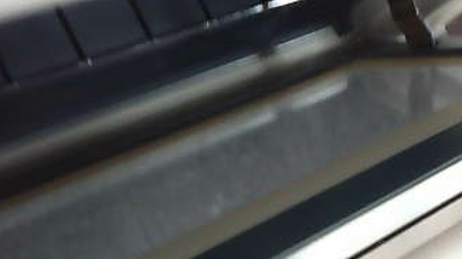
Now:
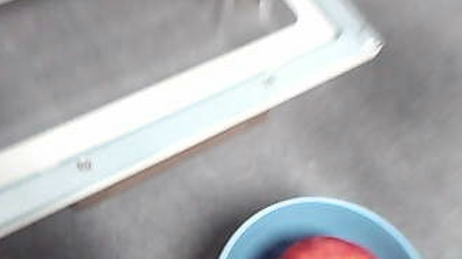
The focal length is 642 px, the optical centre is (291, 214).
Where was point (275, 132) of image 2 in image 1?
out of view
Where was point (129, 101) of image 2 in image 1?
out of view
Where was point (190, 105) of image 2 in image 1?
out of view
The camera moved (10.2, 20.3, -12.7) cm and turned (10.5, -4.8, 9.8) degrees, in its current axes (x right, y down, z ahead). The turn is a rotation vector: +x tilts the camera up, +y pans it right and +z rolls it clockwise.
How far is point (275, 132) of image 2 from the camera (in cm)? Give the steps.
Match in image 1: out of view, so can't triangulate
Depth by eye ≈ 42.6 cm
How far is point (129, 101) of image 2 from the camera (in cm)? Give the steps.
Match in image 1: out of view, so can't triangulate
Depth by eye ≈ 35.5 cm
